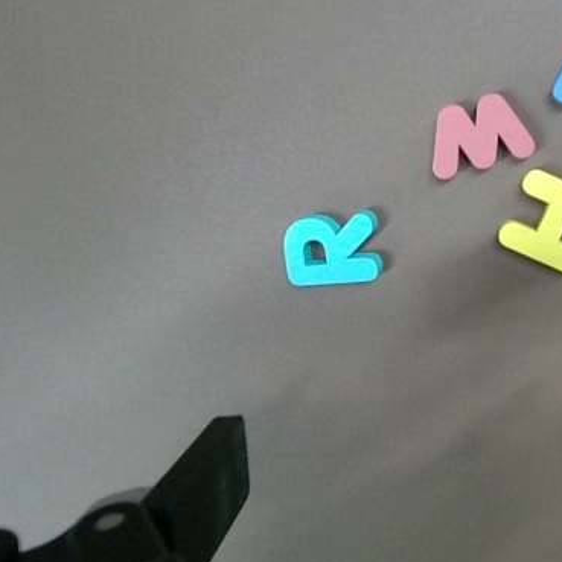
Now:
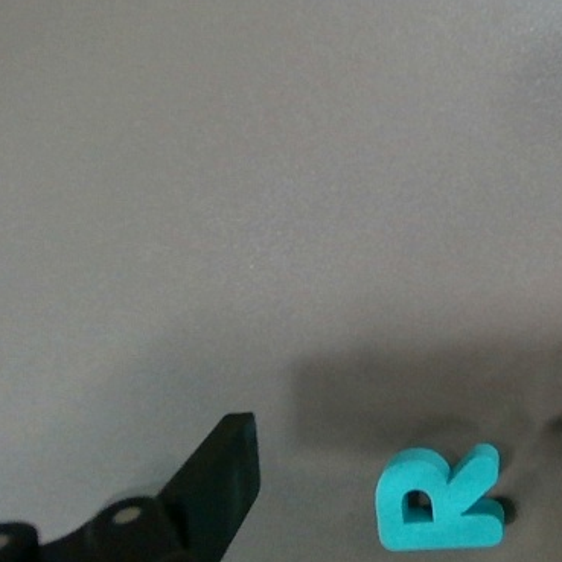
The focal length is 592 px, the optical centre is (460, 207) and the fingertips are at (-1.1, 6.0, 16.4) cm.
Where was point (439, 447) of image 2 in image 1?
[332, 212]
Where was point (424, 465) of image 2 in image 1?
[319, 223]
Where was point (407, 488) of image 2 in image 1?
[306, 239]
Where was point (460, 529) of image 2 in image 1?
[346, 268]
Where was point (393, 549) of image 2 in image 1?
[298, 284]
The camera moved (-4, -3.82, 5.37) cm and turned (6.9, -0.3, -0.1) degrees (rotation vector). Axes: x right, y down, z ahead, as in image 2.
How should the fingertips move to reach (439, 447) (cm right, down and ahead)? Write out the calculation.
In image 1: (332, 212)
Lens distortion: small
Without the rotation = (332, 212) rotated by (-6.9, 0.3, 0.1) degrees = (334, 283)
Shift in y = 283 − 447 = -164 px
Pixels from centre = 283 − 207 = 76 px
Depth = (focal length × move down − pixels from centre × move ahead) ÷ shift = (592 × (-3.82) − 76 × 5.37) ÷ (-164) = (-2261.44 − 408.12) ÷ (-164) = -2669.56 ÷ (-164) = 16.3 cm
Right of the camera = (x − centre x) × depth ÷ focal length = (439 − 460) × 16.3 ÷ 592 = -0.6 cm
Down from the camera = (y − centre y) × depth ÷ focal length = (447 − 207) × 16.3 ÷ 592 = 6.6 cm
Offset = (right, down, depth) − fingertips = (-0.6, 6.6, 16.3) − (-1.1, 6.0, 16.4) = (0.5, 0.6, -0.1) cm
Between the fingers? yes
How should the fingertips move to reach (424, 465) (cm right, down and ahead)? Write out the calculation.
In image 1: (319, 223)
Lens distortion: small
Without the rotation = (319, 223) rotated by (-6.9, 0.3, 0.1) degrees = (321, 295)
Shift in y = 295 − 465 = -170 px
Pixels from centre = 295 − 207 = 88 px
Depth = (focal length × move down − pixels from centre × move ahead) ÷ shift = (592 × (-3.82) − 88 × 5.37) ÷ (-170) = (-2261.44 − 472.56) ÷ (-170) = -2734 ÷ (-170) = 16.1 cm
Right of the camera = (x − centre x) × depth ÷ focal length = (424 − 460) × 16.1 ÷ 592 = -1.0 cm
Down from the camera = (y − centre y) × depth ÷ focal length = (465 − 207) × 16.1 ÷ 592 = 7.0 cm
Offset = (right, down, depth) − fingertips = (-1.0, 7.0, 16.1) − (-1.1, 6.0, 16.4) = (0.1, 1.0, -0.3) cm
Between the fingers? maybe
